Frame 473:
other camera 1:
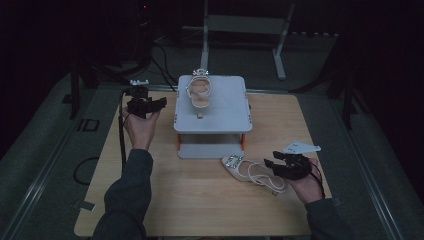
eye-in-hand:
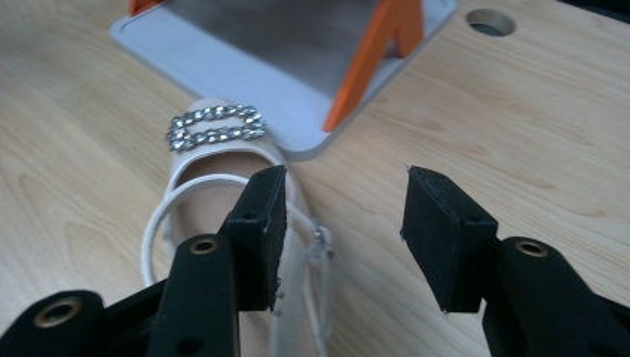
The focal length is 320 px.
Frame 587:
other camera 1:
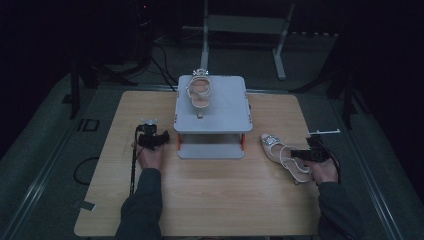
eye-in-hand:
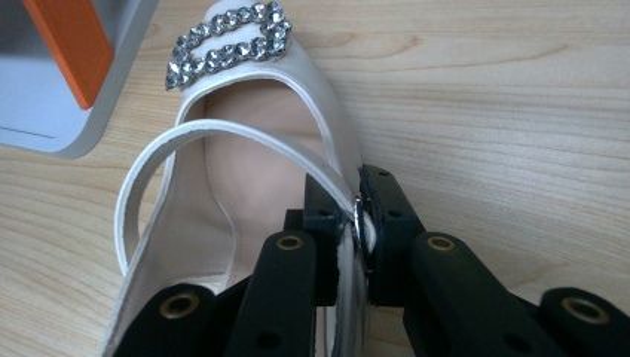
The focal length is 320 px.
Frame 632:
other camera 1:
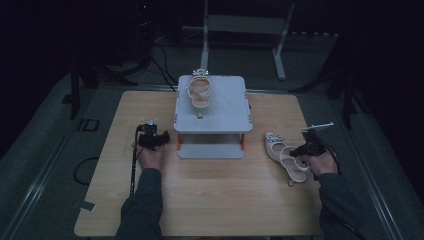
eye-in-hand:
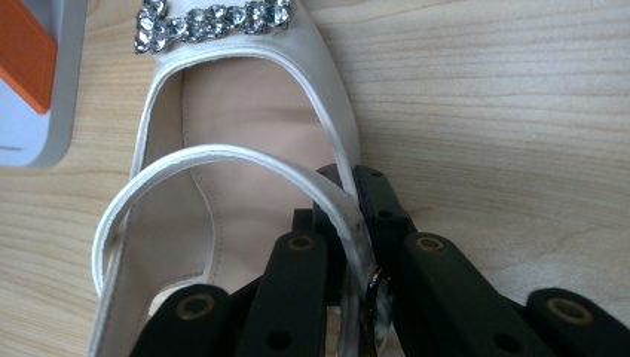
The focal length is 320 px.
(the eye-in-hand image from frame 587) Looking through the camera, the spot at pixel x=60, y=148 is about 19.0 cm away.
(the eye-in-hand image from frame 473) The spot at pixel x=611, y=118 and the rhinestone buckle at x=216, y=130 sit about 30.6 cm from each other.
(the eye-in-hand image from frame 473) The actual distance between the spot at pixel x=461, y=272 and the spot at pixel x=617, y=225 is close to 21.1 cm.
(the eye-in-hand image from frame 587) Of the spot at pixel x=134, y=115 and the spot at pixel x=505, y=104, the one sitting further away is the spot at pixel x=134, y=115.
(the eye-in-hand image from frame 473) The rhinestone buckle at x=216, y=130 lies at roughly 18.8 cm from the camera.
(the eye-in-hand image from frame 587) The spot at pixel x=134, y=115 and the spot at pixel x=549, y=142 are 22.2 cm apart.
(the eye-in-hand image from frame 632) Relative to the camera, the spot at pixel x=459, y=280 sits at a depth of 6.1 cm.
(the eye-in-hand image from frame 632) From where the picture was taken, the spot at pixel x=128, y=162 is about 17.1 cm away.
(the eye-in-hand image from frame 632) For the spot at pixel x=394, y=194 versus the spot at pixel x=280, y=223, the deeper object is the spot at pixel x=280, y=223.
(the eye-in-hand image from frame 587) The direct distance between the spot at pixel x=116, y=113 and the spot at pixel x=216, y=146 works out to 9.3 cm.
